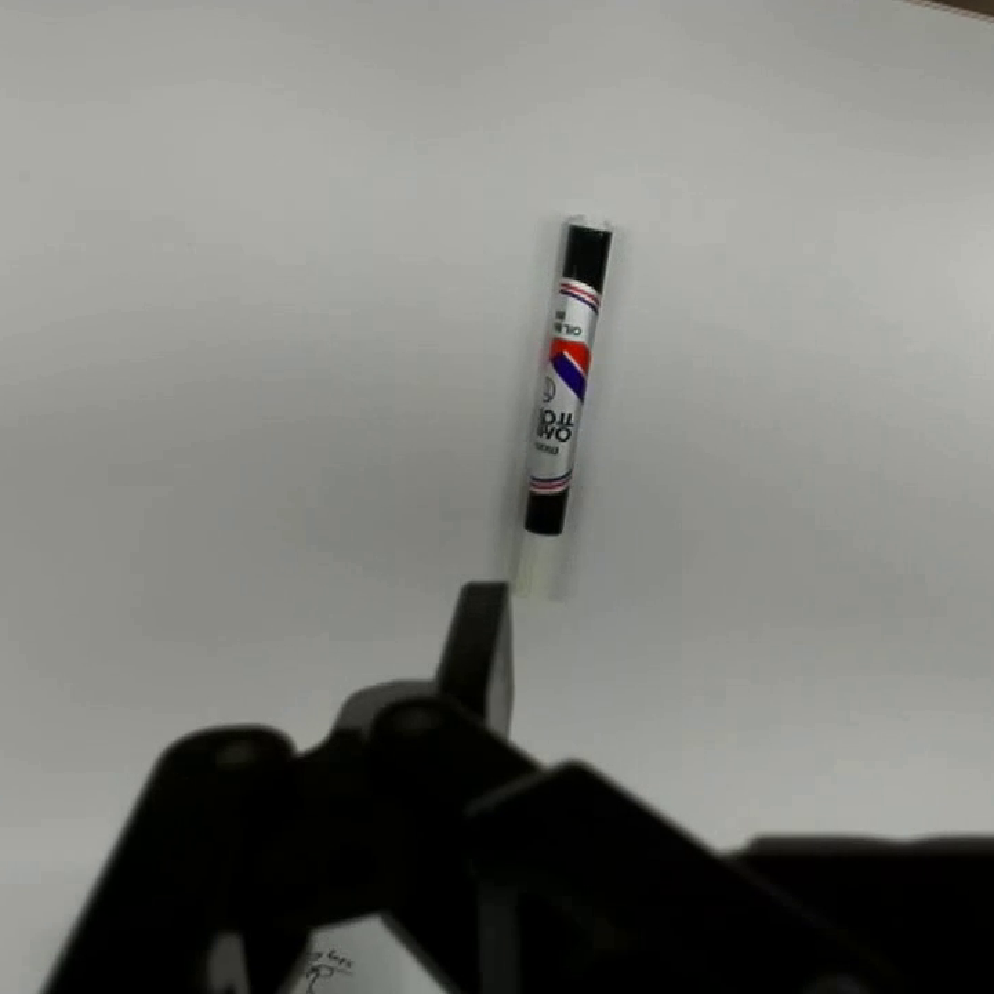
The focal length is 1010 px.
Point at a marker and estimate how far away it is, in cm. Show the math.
Pixel: (554, 432)
Endpoints: (529, 594), (588, 221)
Size in pixels = √((588 − 529)² + (594 − 221)²) = 378 px
True size ≈ 14.5 cm
Depth = focal length × true size / size in pixels = 1010 × 14.5 / 378 = 38.7 cm
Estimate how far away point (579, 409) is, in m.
0.381
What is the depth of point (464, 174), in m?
0.361
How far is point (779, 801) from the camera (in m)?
0.457
